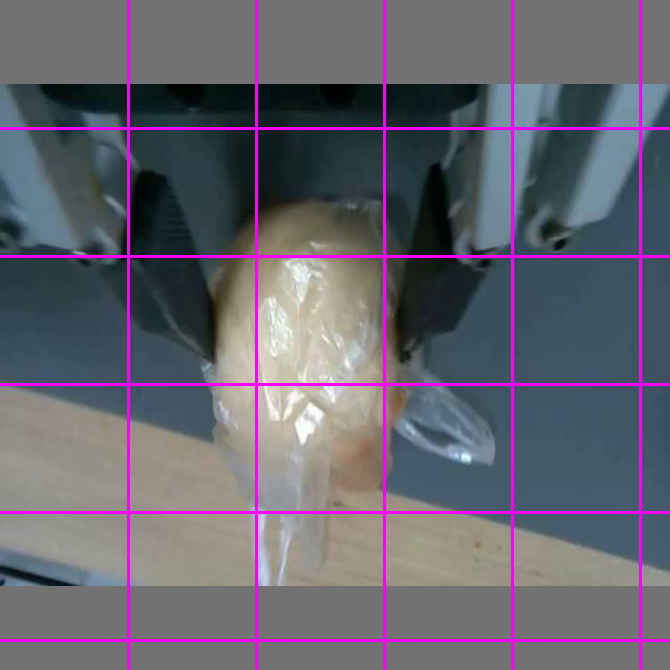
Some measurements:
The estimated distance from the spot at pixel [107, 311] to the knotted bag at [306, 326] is 11.4 centimetres.
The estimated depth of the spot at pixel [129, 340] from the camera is 17.1 centimetres.
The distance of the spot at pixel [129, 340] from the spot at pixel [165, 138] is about 8.8 centimetres.
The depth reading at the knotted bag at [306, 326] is 10.8 centimetres.
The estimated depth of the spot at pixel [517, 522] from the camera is 20.4 centimetres.
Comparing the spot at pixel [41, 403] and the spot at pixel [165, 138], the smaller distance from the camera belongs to the spot at pixel [165, 138].
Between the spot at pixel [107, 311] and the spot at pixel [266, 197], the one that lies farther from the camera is the spot at pixel [107, 311].
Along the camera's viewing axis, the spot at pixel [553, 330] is 13.4 centimetres out.
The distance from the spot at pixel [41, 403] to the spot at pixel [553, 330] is 28.4 centimetres.
